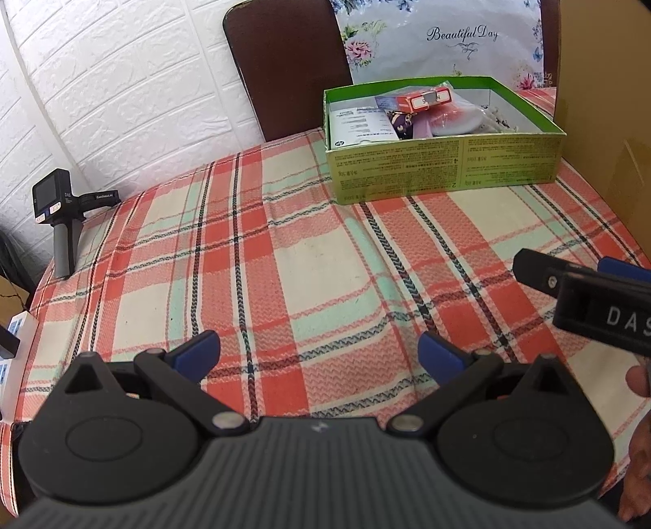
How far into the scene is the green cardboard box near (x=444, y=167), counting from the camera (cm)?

around 27.7 cm

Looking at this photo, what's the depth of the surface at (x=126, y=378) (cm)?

around 7.9 cm

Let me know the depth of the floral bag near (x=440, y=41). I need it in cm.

around 39.1 cm

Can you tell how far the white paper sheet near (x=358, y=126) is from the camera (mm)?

around 323 mm

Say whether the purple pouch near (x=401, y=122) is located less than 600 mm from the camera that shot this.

yes

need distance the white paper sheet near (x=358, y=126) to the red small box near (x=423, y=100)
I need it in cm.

around 8.2 cm

